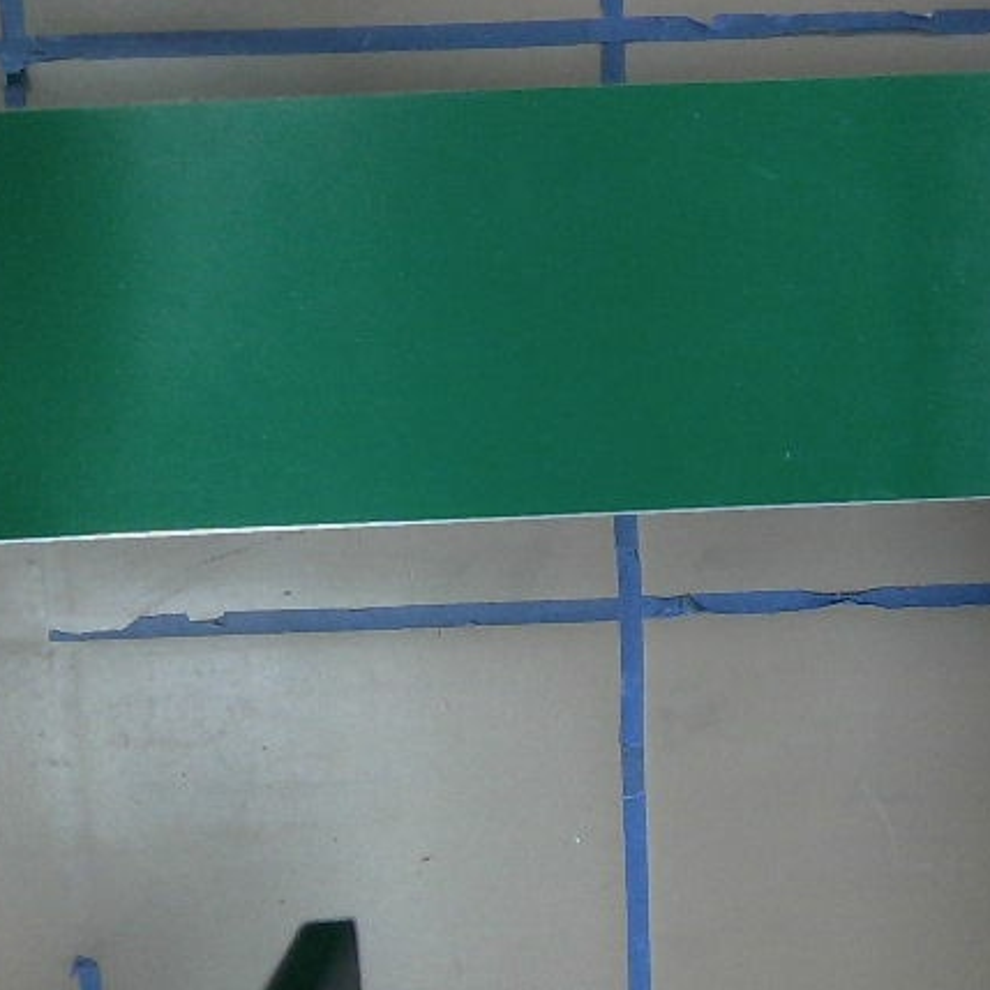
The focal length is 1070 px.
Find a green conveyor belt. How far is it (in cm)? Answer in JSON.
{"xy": [296, 312], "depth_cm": 38.3}
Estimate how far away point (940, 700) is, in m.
0.476
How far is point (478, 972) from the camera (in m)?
0.487
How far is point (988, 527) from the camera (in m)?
0.467
